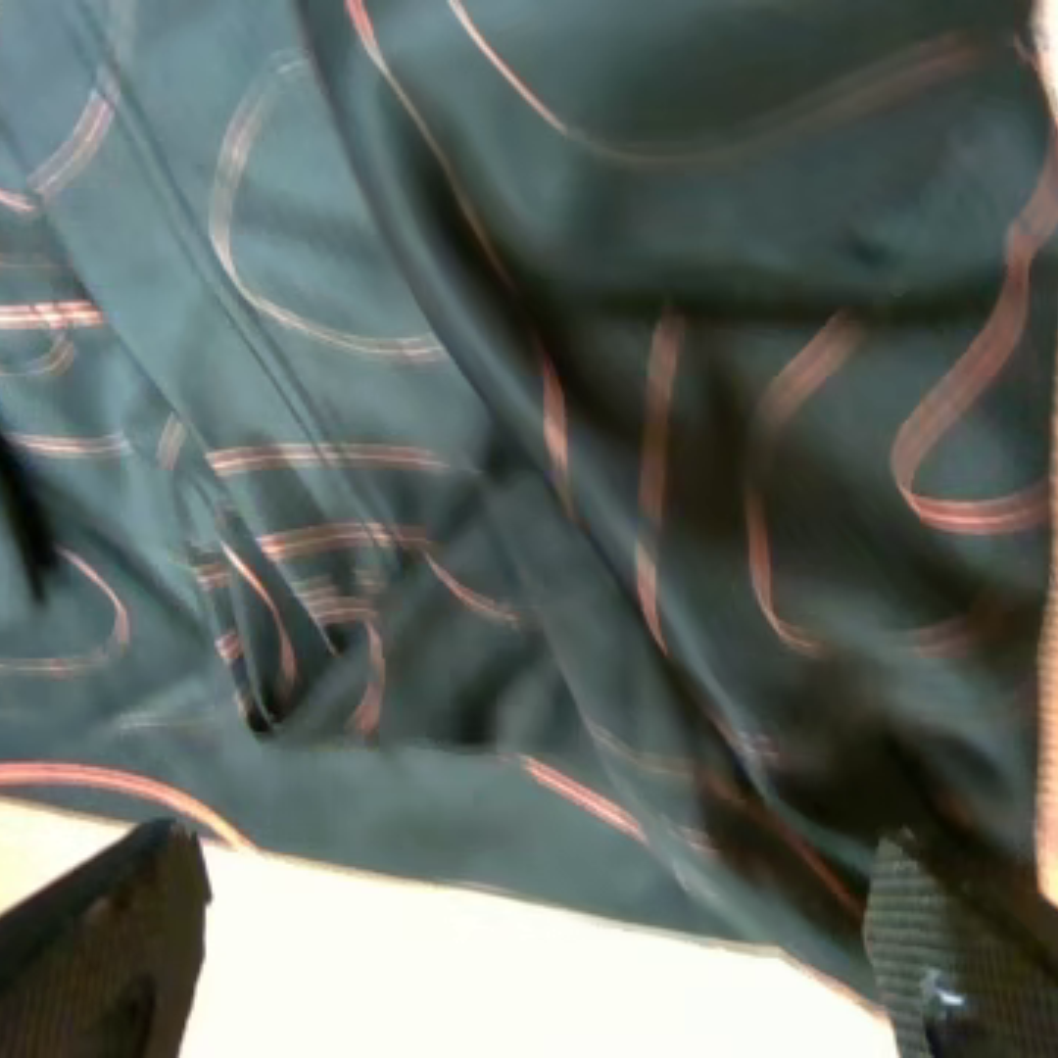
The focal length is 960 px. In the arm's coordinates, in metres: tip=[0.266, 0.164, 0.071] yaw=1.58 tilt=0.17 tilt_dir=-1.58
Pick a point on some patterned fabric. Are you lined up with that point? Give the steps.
Patterned fabric: at (489, 321)
Going straight down, the gripper lands at: (613, 551)
Offset right in the image ≈ -0.019 m
Offset up in the image ≈ 0.040 m
Image right, in the arm's axes = (cos(yaw), sin(yaw)) = (cos(1.58), sin(1.58)) = (-0.009, 1.000)
Image up, in the arm's axes = (-sin(yaw), cos(yaw)) = (-1.000, -0.009)
Move = offset right × image right + offset up × image up = -0.019 × (-0.009, 1.000) + 0.040 × (-1.000, -0.009) = (-0.040, -0.019) m
Target = tip + move = (0.266, 0.164) + (-0.040, -0.019) = (0.226, 0.145) m
Distance to move = √((-0.040)² + (-0.019)²) = 0.044 m
Lined up (within 0.02 m)? 0.044 ≥ 0.02, so no
